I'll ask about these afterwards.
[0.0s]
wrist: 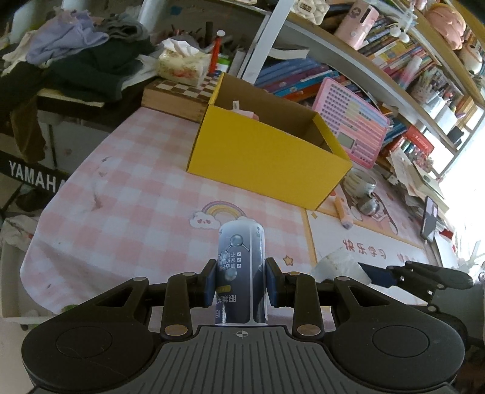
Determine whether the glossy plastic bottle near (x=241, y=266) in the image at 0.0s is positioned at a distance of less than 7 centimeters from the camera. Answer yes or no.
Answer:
no
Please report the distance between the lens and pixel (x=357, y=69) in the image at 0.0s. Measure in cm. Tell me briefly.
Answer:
It's roughly 72.6 centimeters from the lens.
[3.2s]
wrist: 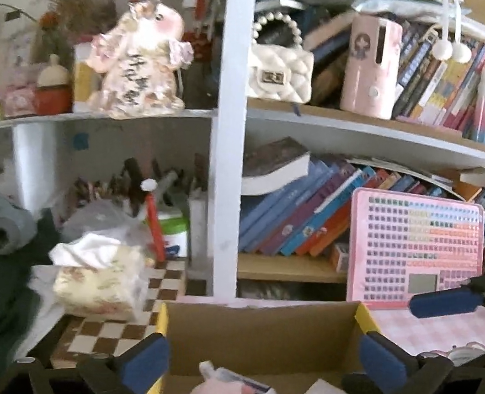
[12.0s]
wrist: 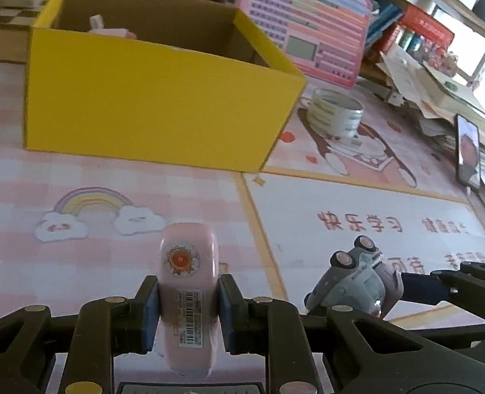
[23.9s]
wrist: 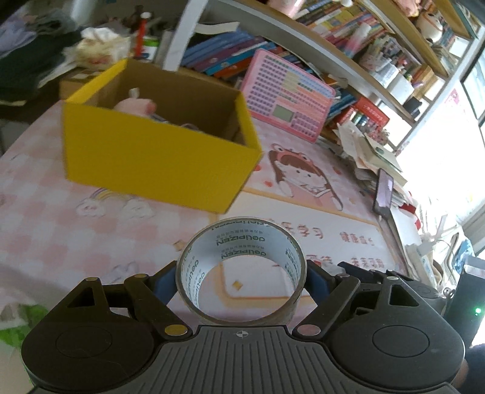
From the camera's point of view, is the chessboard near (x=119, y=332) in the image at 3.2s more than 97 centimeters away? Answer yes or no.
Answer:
no
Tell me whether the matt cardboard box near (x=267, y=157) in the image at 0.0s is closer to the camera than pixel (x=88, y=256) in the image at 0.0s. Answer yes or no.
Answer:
no
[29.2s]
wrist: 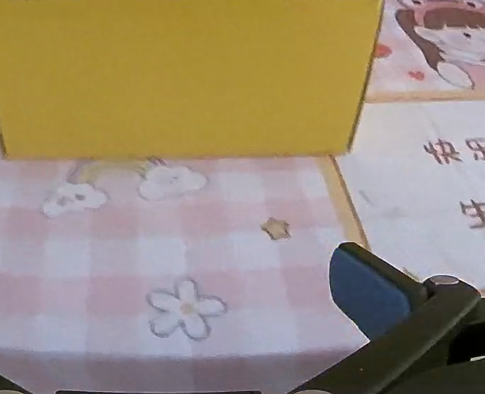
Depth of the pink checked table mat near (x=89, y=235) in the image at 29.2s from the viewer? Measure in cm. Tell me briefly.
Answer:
Close to 30.1 centimeters.
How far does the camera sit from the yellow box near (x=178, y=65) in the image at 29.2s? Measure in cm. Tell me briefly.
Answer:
Its depth is about 30.2 centimeters.
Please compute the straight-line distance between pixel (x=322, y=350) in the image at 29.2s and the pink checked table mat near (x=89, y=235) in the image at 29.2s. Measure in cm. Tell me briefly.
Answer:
Around 14.8 centimeters, point to point.
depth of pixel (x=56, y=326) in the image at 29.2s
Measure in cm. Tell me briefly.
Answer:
I'd estimate 25.6 centimeters.
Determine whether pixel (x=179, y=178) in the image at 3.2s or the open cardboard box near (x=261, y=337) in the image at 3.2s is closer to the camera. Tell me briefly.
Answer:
That would be the open cardboard box near (x=261, y=337) in the image at 3.2s.
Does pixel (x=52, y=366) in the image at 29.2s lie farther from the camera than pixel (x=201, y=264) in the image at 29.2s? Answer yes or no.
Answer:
no
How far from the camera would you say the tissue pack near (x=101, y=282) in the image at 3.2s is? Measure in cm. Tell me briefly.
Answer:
40.6 centimeters.
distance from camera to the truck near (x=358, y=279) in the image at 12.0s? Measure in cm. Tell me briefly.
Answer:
The truck near (x=358, y=279) in the image at 12.0s sits about 19.7 centimeters away.
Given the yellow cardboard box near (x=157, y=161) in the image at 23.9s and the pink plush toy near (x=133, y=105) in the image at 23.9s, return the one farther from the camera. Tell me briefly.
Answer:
The pink plush toy sits farther back.
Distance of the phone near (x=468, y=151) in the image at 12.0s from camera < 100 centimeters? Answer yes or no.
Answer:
yes
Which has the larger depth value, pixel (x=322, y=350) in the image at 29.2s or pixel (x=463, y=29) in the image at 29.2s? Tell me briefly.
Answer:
I'd go with pixel (x=463, y=29) in the image at 29.2s.
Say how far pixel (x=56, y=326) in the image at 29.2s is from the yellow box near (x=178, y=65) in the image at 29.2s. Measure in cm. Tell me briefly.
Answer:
Just about 16.3 centimeters.
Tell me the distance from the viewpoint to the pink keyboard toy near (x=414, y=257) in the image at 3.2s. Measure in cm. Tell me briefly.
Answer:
The camera is 58.2 centimeters from the pink keyboard toy near (x=414, y=257) in the image at 3.2s.
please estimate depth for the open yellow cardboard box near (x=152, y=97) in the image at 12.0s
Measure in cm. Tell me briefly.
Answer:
The open yellow cardboard box near (x=152, y=97) in the image at 12.0s sits about 29.2 centimeters away.
